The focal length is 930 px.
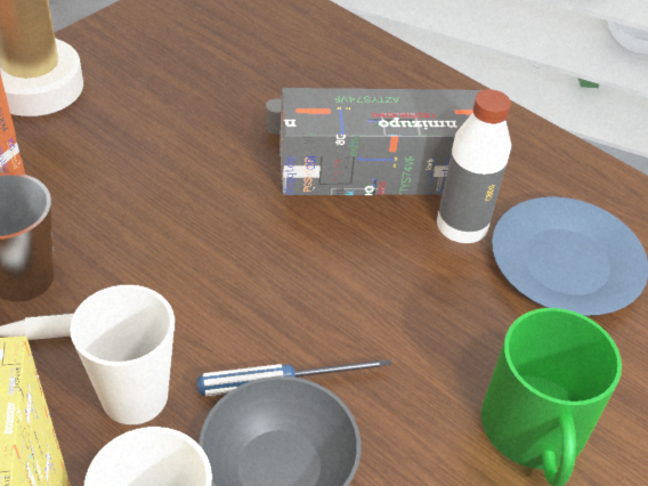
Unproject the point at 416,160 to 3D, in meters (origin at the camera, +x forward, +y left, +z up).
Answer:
(0.870, -0.087, 0.078)

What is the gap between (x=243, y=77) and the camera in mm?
1011

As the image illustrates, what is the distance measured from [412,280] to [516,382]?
0.638ft

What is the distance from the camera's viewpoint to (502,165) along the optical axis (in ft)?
2.634

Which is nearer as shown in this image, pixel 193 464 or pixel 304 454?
pixel 193 464

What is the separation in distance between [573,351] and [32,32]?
578 millimetres

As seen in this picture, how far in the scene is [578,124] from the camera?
80.11 inches

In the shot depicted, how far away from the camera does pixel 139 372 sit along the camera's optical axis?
2.150 feet

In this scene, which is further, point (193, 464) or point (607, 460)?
point (607, 460)

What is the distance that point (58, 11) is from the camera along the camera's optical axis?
7.229 ft

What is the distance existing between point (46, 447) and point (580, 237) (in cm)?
53.6

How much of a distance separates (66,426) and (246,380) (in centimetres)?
13.9

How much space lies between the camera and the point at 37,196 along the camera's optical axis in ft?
2.526

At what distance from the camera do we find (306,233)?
86.2 centimetres

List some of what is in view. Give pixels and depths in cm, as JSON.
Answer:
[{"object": "plate", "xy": [570, 256], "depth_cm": 85.7}, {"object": "screwdriver", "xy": [245, 375], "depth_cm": 73.2}, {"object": "cup", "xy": [3, 213], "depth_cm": 78.6}]

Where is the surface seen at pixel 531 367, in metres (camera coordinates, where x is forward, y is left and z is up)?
(0.754, -0.170, -0.103)

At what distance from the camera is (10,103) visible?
93.0cm
